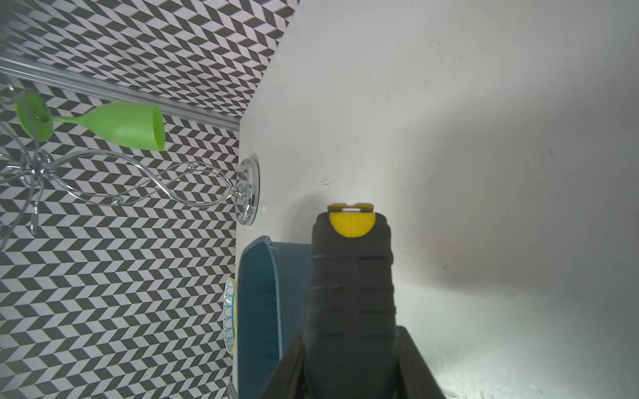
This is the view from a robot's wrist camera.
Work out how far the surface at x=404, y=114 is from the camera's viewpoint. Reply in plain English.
The depth of the surface at x=404, y=114 is 173 mm.
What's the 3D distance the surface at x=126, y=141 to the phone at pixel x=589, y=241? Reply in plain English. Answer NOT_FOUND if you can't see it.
NOT_FOUND
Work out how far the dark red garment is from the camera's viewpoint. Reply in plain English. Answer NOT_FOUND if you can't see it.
NOT_FOUND
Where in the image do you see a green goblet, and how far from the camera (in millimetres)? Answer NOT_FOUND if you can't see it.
x=117, y=123, 384 mm
